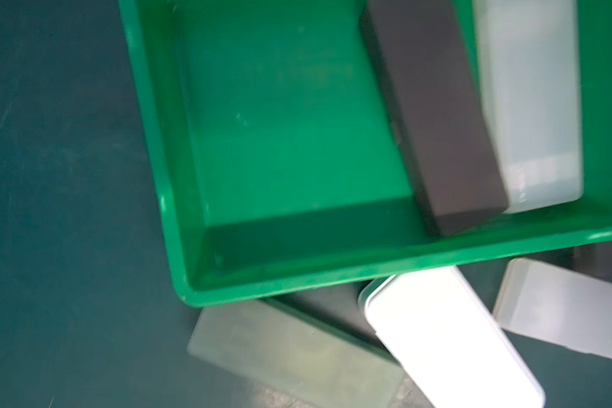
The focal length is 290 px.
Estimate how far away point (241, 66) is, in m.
0.244
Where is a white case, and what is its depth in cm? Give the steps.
Location: (435, 326)
Opposite edges: (413, 381), (494, 322)
Size in the image = √((494 - 413)² + (381 - 322)²) = 100 px
Actual size ≈ 9.1 cm
Depth = focal length · actual size / size in the image = 290 · 9.1 / 100 = 26.4 cm
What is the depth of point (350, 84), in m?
0.251
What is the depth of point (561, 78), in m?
0.231
